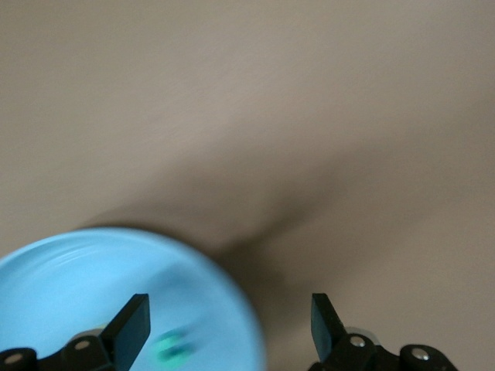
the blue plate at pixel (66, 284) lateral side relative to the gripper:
Left
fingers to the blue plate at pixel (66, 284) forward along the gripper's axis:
0.03 m
